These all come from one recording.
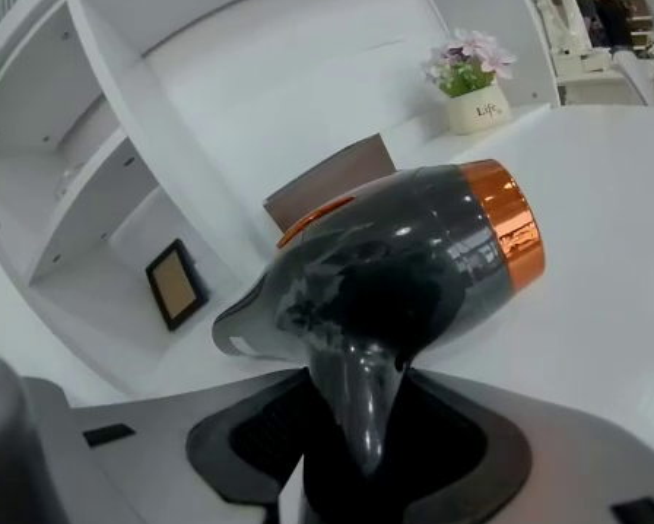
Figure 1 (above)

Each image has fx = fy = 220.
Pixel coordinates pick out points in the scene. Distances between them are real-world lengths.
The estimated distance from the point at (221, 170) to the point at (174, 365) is 14.3 inches.
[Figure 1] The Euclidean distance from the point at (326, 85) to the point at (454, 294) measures 19.9 inches.
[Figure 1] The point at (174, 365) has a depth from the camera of 11.9 inches.
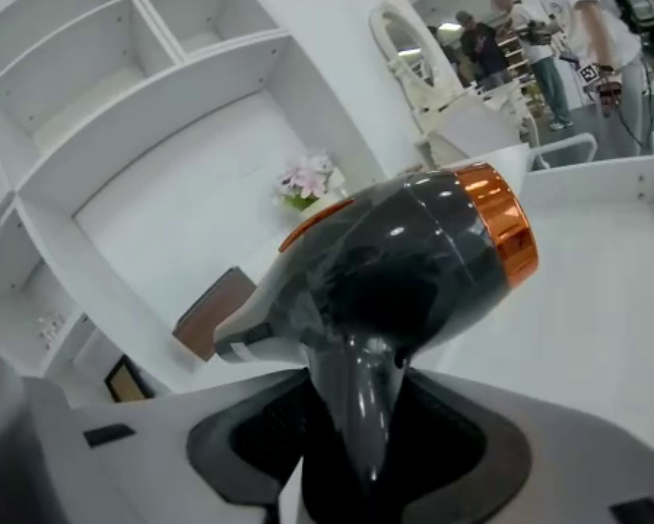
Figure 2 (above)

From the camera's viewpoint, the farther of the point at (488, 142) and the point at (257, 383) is the point at (488, 142).
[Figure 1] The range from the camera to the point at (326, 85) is 15.6 inches.
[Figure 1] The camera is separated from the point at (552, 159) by 6.6 inches.
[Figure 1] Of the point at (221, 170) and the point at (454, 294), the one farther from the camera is the point at (221, 170).
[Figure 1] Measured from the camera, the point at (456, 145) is 13.2 inches away.
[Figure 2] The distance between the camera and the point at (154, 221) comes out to 20.8 inches.
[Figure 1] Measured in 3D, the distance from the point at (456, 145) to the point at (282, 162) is 13.5 inches.
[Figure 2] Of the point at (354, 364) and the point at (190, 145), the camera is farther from the point at (190, 145).
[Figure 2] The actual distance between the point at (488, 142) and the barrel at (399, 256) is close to 27.8 inches.
